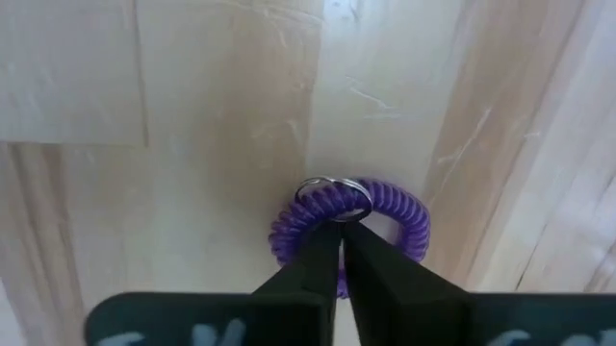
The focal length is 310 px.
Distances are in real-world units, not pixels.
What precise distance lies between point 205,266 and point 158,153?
4.0 cm

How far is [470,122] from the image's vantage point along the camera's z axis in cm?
9.9

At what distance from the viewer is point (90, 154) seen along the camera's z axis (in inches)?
3.21

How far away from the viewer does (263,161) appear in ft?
0.299

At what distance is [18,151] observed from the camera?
78 mm

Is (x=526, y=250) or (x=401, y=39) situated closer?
(x=401, y=39)

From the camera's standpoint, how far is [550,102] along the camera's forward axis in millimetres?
101

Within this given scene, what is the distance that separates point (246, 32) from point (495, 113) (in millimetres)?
79

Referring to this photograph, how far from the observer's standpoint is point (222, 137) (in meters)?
0.086

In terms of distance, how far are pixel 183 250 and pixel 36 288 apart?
0.044 meters

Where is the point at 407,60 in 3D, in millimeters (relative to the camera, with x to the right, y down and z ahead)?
(27, -32, 87)

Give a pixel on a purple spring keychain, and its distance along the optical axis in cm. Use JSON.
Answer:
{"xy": [386, 216], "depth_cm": 10.7}

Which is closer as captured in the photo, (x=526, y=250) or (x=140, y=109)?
(x=140, y=109)

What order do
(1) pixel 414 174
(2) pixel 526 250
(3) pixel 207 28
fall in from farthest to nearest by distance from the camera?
(2) pixel 526 250, (1) pixel 414 174, (3) pixel 207 28

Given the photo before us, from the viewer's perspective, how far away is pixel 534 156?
0.358ft

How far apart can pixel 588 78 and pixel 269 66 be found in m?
0.102

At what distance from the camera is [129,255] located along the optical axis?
0.313 feet

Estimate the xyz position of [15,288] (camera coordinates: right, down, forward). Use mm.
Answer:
(-88, 33, 93)
